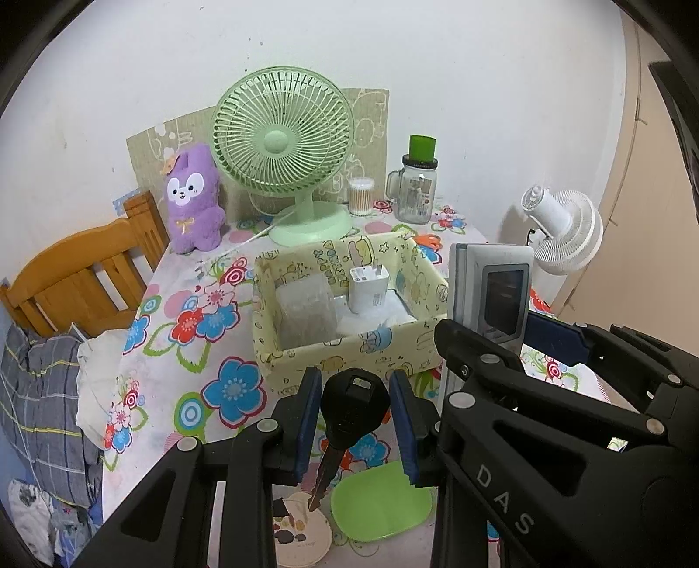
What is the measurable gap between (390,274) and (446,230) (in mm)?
246

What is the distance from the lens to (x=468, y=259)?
4.12 inches

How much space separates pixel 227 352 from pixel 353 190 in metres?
0.411

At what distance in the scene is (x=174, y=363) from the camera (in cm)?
30.8

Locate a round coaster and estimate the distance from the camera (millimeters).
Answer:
(302, 530), 176 millimeters

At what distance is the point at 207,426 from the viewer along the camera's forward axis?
0.829 feet

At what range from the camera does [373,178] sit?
60.0 cm

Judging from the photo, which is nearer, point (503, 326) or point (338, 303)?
point (503, 326)

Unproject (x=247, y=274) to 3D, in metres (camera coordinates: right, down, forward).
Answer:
(-0.180, -0.053, 0.435)

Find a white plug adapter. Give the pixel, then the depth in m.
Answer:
[369,286], 0.331 m

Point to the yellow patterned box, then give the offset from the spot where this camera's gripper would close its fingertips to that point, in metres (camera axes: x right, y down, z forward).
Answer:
[349,354], offset (-0.002, 0.006, 0.091)

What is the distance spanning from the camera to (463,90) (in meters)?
0.459

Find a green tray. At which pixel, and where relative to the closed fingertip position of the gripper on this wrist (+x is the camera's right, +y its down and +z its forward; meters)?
(380, 502), offset (0.026, 0.146, 0.067)

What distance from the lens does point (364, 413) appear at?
0.109 metres

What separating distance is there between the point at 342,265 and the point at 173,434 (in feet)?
0.998

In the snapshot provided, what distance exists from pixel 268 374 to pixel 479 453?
19.7 cm

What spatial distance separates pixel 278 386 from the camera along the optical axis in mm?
236

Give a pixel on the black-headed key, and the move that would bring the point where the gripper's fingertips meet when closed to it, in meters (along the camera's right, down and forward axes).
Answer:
(353, 408), offset (0.000, 0.010, -0.021)

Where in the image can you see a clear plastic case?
(305, 313)

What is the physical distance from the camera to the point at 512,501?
0.110ft

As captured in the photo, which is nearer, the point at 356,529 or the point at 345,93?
the point at 356,529

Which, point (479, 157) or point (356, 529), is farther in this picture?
point (479, 157)

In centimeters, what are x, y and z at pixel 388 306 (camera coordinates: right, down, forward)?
(4.9, 0.1, 37.0)
